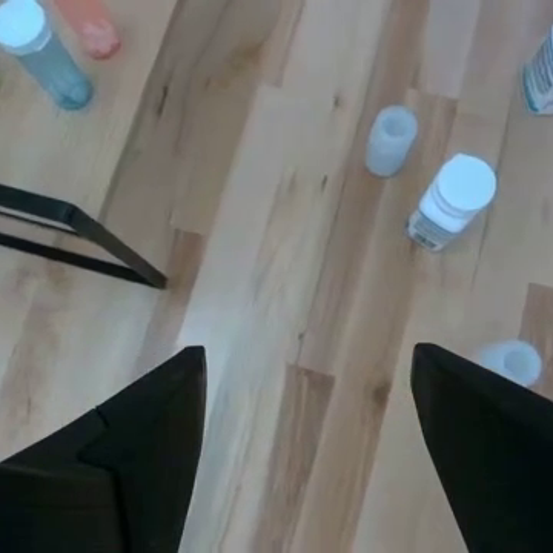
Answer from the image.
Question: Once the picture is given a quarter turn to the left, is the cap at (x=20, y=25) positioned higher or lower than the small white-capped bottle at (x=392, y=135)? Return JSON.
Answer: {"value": "lower"}

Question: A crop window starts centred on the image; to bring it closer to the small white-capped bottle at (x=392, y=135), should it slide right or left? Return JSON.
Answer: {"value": "right"}

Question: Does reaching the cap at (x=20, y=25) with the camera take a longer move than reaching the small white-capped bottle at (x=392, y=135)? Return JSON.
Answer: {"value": "no"}

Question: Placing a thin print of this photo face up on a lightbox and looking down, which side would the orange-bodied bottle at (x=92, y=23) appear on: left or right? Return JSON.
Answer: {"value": "left"}

